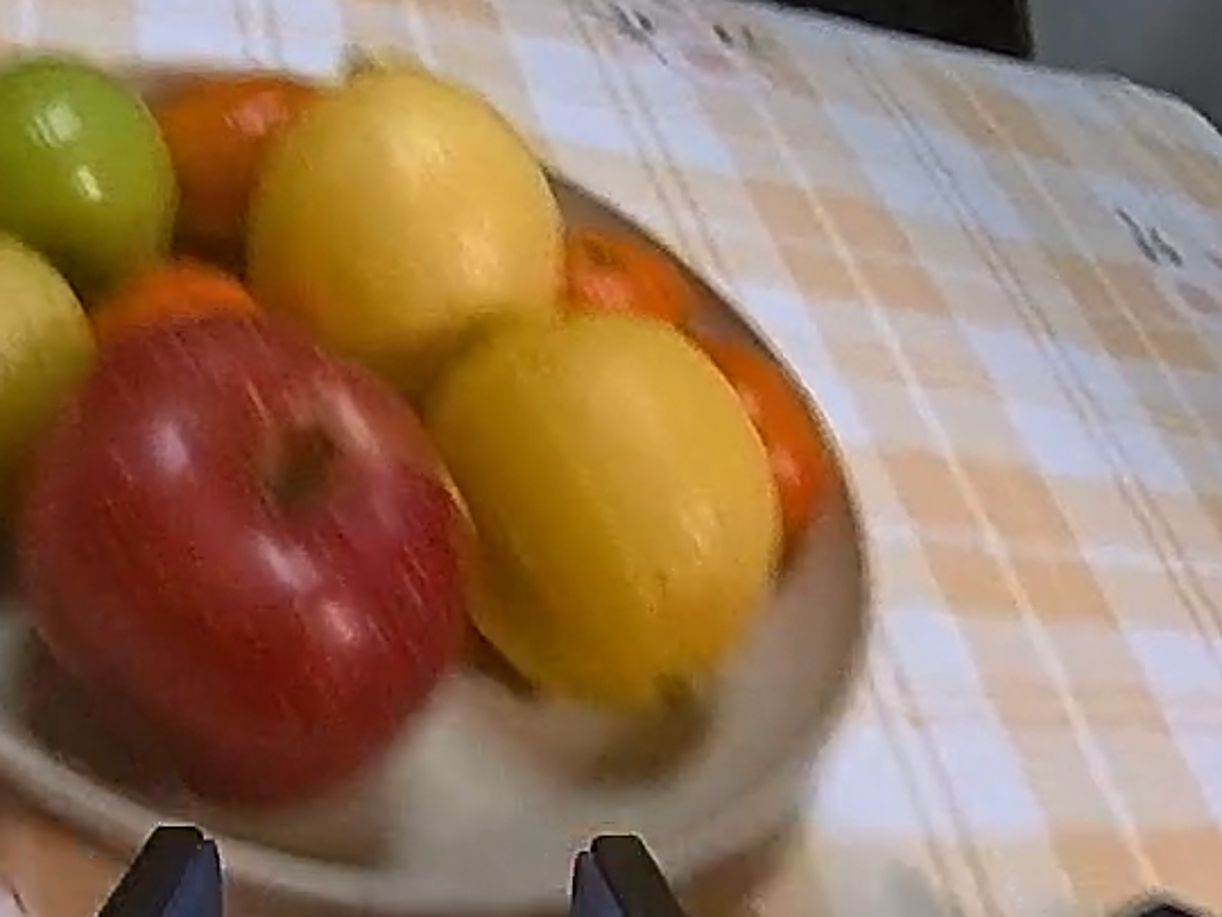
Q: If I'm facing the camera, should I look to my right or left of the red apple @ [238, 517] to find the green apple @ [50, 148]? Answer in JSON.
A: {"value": "right"}
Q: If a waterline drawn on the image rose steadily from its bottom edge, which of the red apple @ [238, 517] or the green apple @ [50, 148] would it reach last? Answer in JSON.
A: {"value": "the green apple"}
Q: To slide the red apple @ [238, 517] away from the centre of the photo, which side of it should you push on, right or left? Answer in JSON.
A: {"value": "right"}
